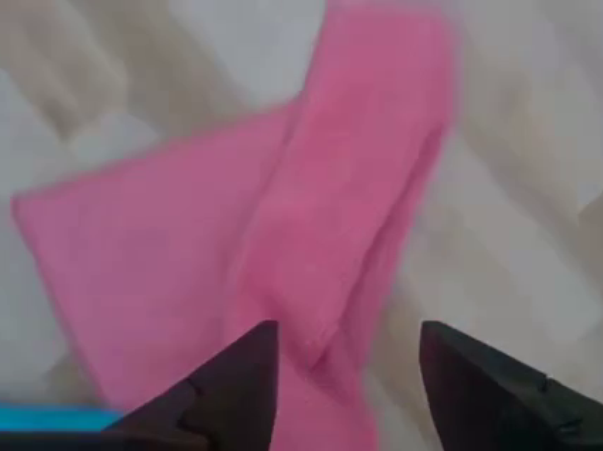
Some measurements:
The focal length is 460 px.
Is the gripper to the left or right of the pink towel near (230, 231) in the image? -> Right.
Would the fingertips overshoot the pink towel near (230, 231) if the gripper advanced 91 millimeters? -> No.
